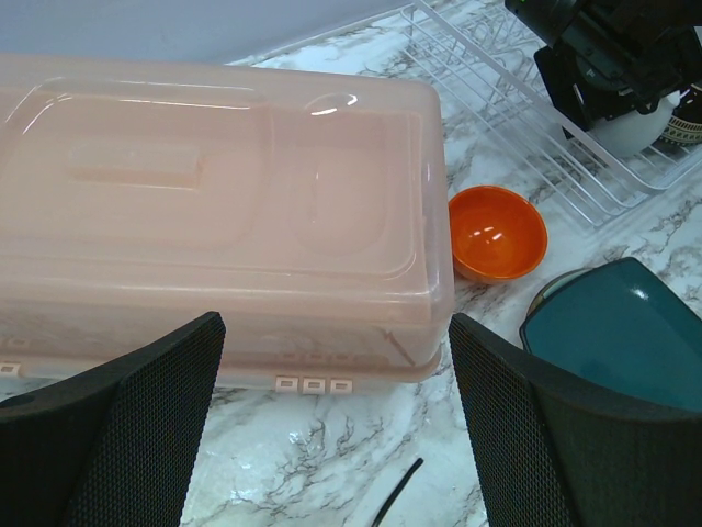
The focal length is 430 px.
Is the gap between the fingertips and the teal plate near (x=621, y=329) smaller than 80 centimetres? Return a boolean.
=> True
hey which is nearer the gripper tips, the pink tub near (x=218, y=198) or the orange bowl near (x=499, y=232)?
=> pink tub
